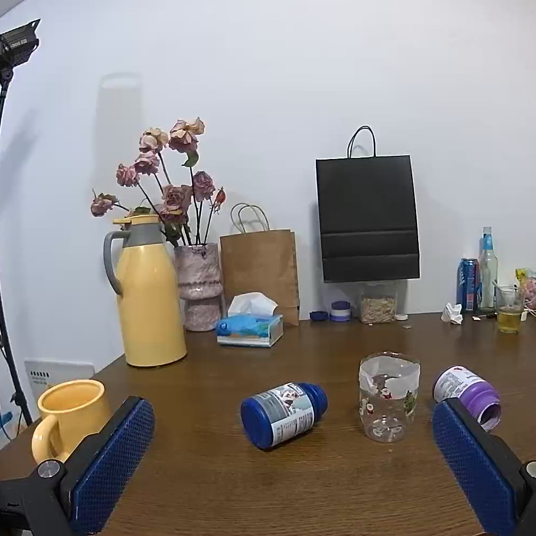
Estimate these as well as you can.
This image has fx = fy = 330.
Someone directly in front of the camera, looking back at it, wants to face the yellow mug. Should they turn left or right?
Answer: Right.
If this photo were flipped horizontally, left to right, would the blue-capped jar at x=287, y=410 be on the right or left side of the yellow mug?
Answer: Left.
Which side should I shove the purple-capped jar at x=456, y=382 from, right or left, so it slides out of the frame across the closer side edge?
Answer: Left.
